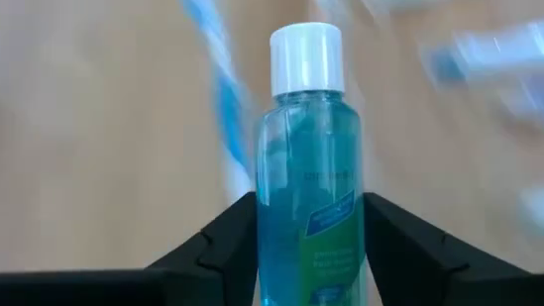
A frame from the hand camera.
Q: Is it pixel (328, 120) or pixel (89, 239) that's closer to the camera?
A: pixel (328, 120)
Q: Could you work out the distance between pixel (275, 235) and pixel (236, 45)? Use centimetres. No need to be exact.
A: 14
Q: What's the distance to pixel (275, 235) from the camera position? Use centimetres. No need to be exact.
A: 9
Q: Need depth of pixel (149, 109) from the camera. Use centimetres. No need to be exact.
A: 19
